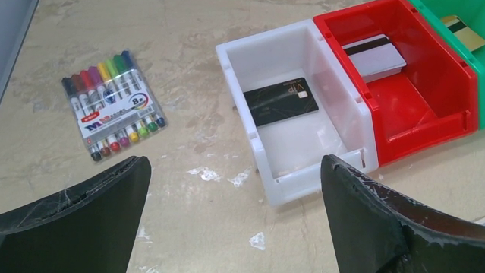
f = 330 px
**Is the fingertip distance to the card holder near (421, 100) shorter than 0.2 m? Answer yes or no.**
No

